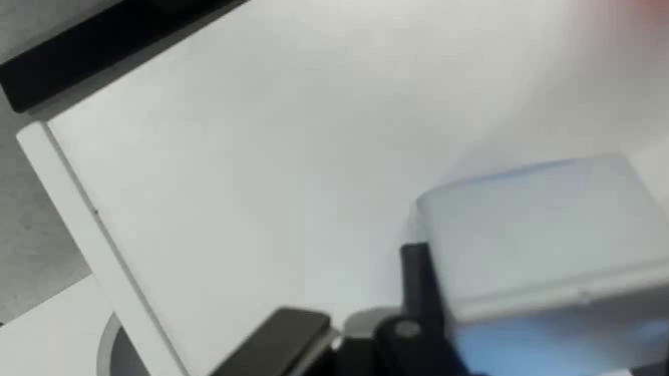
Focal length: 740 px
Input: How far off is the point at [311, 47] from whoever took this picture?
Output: 8.8 in
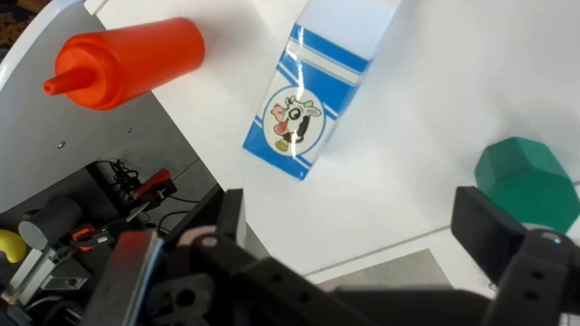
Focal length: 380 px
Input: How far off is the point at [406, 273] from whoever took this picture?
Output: 10.7 in
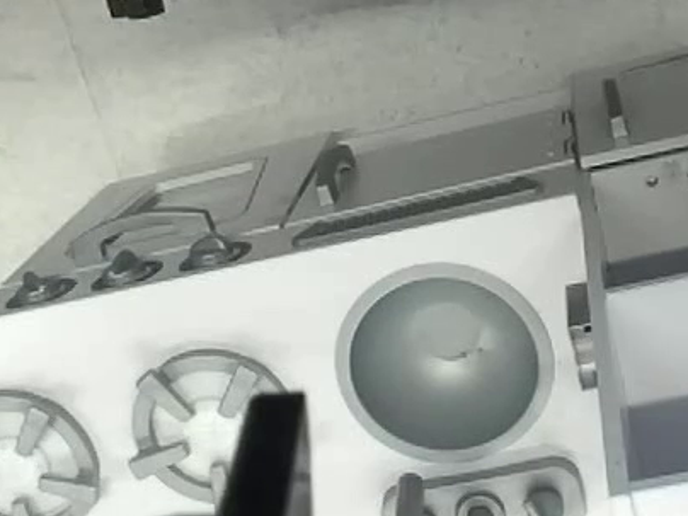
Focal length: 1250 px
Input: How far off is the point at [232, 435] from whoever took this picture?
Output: 38.4 in
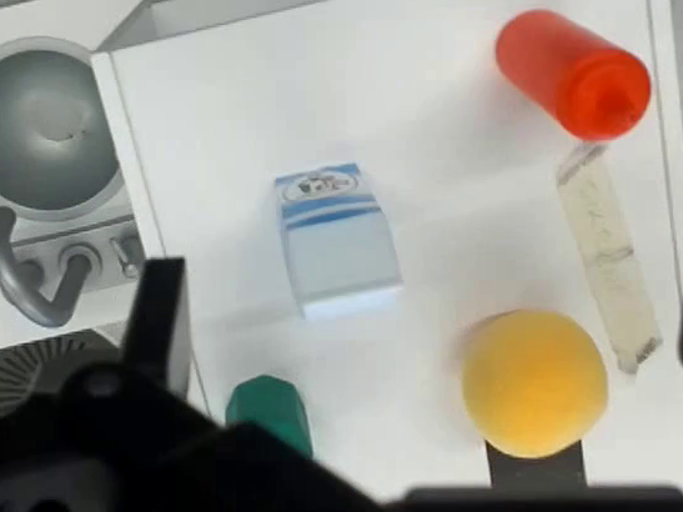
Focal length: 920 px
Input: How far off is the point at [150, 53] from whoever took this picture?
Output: 15.7 in
